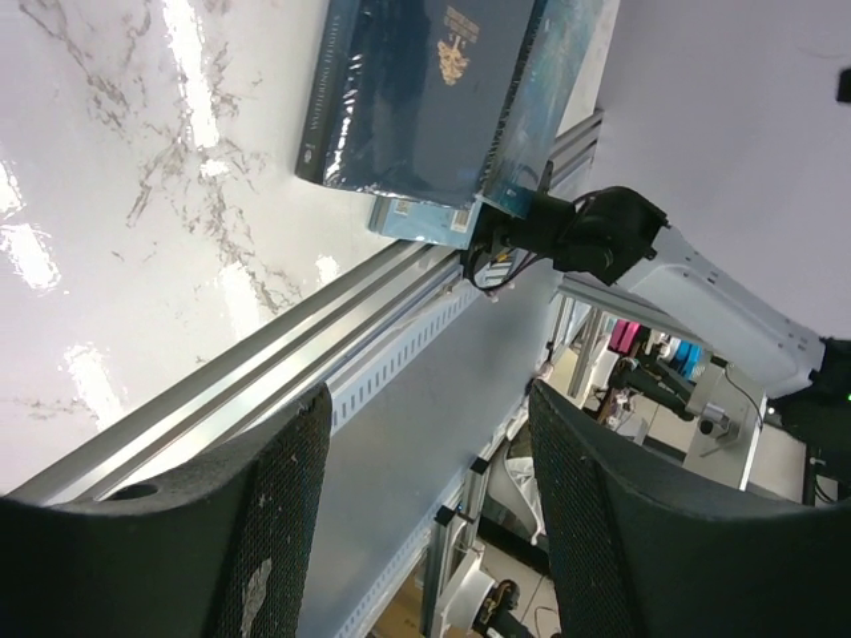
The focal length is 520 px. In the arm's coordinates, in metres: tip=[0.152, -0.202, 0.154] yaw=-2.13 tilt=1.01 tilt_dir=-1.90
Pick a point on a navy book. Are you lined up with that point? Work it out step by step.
Navy book: at (415, 87)
Where the gripper would land if lowered straight down: (121, 244)
Error right in the picture ≈ 0.171 m
Error up in the picture ≈ 0.026 m
Picture right, in the arm's axes = (cos(yaw), sin(yaw)) = (cos(-2.13), sin(-2.13)) = (-0.531, -0.848)
Picture up, in the arm's axes = (-sin(yaw), cos(yaw)) = (0.848, -0.531)
Move = error right × picture right + error up × picture up = 0.171 × (-0.531, -0.848) + 0.026 × (0.848, -0.531) = (-0.069, -0.159) m
Goal = tip + move = (0.152, -0.202) + (-0.069, -0.159) = (0.083, -0.361) m
Distance to move = √((-0.069)² + (-0.159)²) = 0.173 m
Lined up (within 0.02 m)? 0.173 ≥ 0.02, so no
